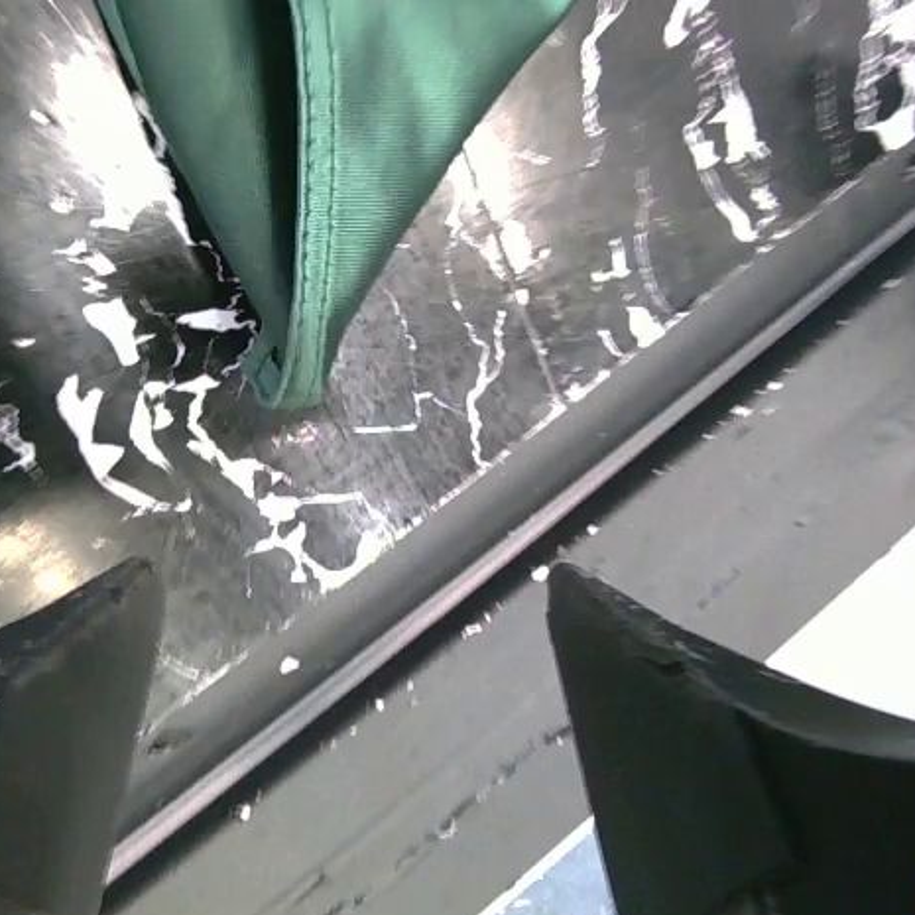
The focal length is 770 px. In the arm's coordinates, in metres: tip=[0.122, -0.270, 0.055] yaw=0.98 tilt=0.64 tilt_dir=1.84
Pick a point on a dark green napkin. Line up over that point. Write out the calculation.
Dark green napkin: pixel (315, 119)
Going straight down, the gripper lands at: (278, 493)
Error right in the image ≈ -0.004 m
Error up in the image ≈ 0.082 m
Image right, in the arm's axes = (cos(yaw), sin(yaw)) = (cos(0.98), sin(0.98)) = (0.557, 0.830)
Image up, in the arm's axes = (-sin(yaw), cos(yaw)) = (-0.830, 0.557)
Move = error right × image right + error up × image up = -0.004 × (0.557, 0.830) + 0.082 × (-0.830, 0.557) = (-0.070, 0.042) m
Goal = tip + move = (0.122, -0.270) + (-0.070, 0.042) = (0.052, -0.228) m
Length of the move = √((-0.070)² + 0.042²) = 0.082 m
Already lined up (within 0.02 m)? 0.082 ≥ 0.02, so no
